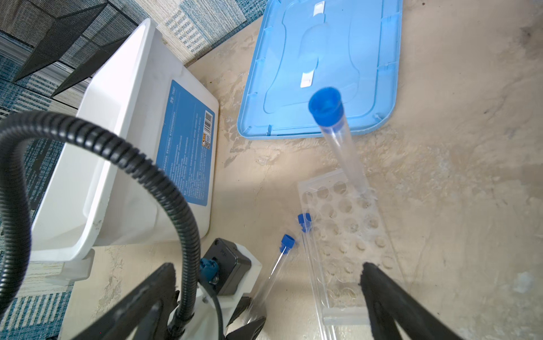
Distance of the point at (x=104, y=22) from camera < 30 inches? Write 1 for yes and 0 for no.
1
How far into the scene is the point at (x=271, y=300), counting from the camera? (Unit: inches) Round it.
10 inches
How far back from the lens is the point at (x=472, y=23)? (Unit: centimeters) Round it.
22 centimeters
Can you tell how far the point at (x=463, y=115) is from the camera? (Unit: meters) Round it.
0.20 meters
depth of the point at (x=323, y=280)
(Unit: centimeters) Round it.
22 centimeters
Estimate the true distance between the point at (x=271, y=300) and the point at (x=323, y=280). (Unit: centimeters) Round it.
7 centimeters
